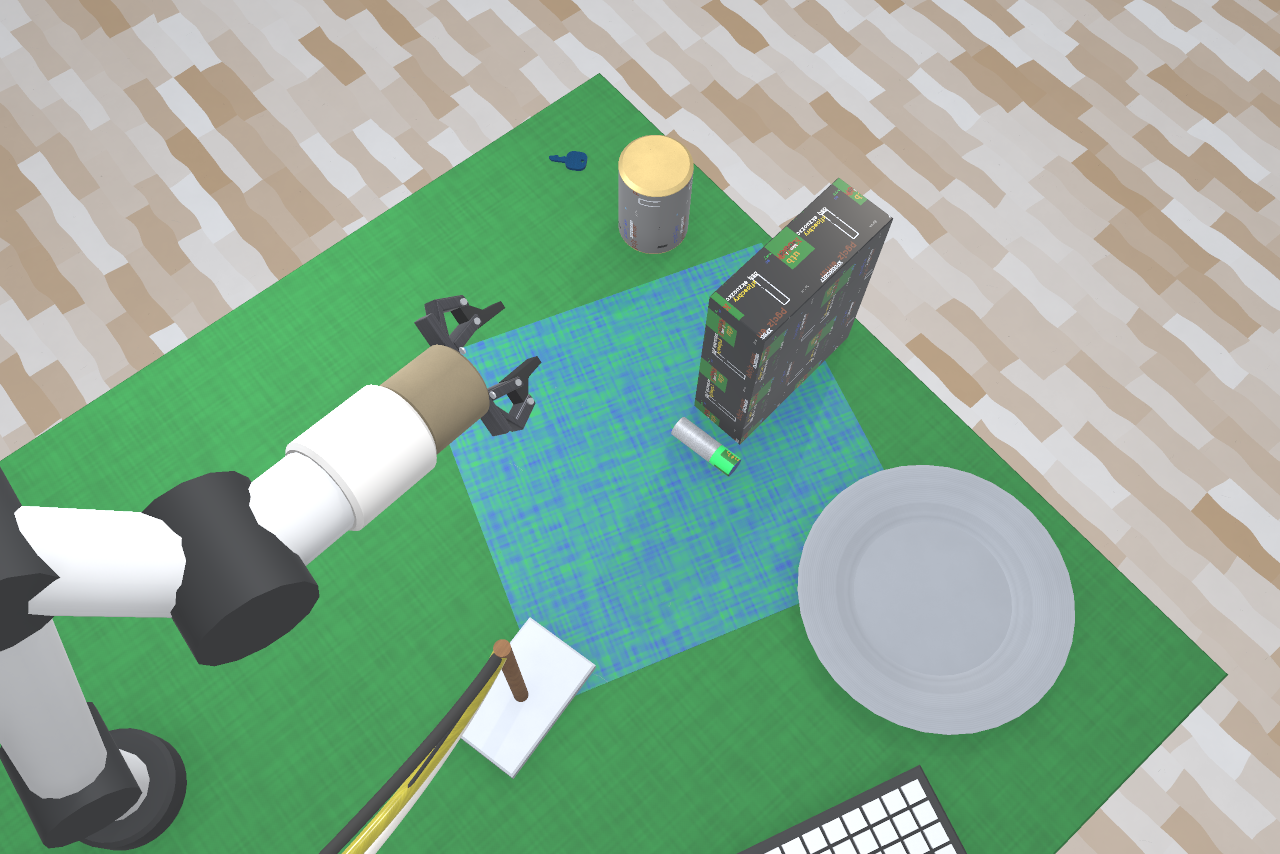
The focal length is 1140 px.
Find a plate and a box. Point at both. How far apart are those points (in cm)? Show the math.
Plate: at (936, 599), depth ≈ 105.0 cm
Box: at (788, 309), depth ≈ 93.2 cm
Difference in the image plane ≈ 29.6 cm
Depth difference = 105.0 - 93.2 = 11.8 cm
Straight-line distance = sqrt(difference in the image plane^2 + depth difference^2) = sqrt(29.6^2 + 11.8^2) = 31.9 cm
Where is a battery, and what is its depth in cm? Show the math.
Location: (706, 446)
Edges: (676, 423), (735, 468)
Size in pixels = sqrt((735 - 676)^2 + (468 - 423)^2) = 74 px
Physical size ≈ 7.1 cm
Depth = focal length * physical size / size in pixels = 1140 * 7.1 / 74 = 109.4 cm
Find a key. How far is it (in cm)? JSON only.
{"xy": [572, 160], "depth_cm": 124.5}
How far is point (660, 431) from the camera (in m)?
1.119
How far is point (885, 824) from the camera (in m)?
0.958
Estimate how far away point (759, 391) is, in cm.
102.4
